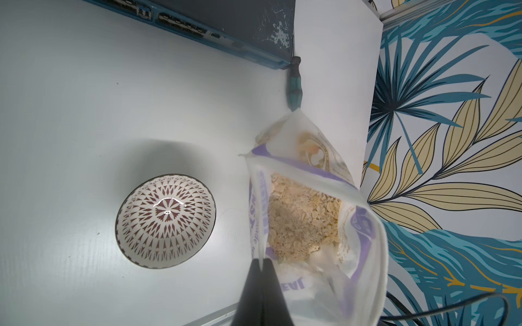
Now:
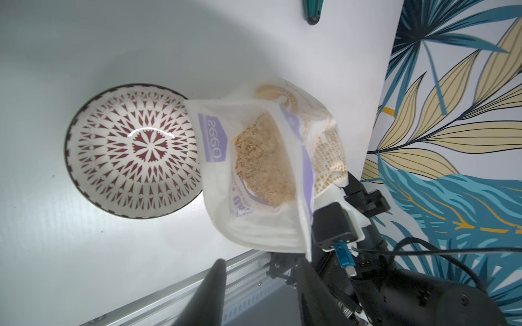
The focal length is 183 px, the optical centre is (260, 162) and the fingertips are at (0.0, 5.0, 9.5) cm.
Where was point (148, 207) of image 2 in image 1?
[162, 259]
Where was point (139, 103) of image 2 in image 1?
[165, 182]
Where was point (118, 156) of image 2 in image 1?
[145, 218]
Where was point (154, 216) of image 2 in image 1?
[166, 267]
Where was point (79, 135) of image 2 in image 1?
[125, 209]
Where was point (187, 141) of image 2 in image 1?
[195, 205]
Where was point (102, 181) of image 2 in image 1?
[133, 239]
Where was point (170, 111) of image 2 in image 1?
[184, 185]
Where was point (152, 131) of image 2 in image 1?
[170, 199]
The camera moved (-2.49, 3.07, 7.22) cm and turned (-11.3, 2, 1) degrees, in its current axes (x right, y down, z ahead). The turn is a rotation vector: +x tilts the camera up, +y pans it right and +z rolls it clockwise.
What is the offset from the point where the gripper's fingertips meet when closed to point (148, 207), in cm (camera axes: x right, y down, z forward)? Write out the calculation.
Match in image 1: (162, 259)
Lens distortion: small, but non-square pixels can throw off triangulation
Depth ≈ 18.0 cm
Right of the camera ≈ -11.0 cm
Down from the camera ≈ 4.2 cm
From the fingertips = (right, down, depth) − fingertips = (-11.0, 4.2, 18.0) − (0.0, 5.0, 9.5) = (-11.0, -0.8, 8.5) cm
Would closing now pinch that exact spot? no
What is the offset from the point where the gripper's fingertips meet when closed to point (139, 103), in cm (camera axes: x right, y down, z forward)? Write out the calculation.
Match in image 1: (165, 182)
Lens distortion: small, but non-square pixels can throw off triangulation
Depth ≈ 17.0 cm
Right of the camera ≈ -11.3 cm
Down from the camera ≈ -5.2 cm
From the fingertips = (right, down, depth) − fingertips = (-11.3, -5.2, 17.0) − (0.0, 5.0, 9.5) = (-11.3, -10.2, 7.5) cm
Would closing now pinch that exact spot? no
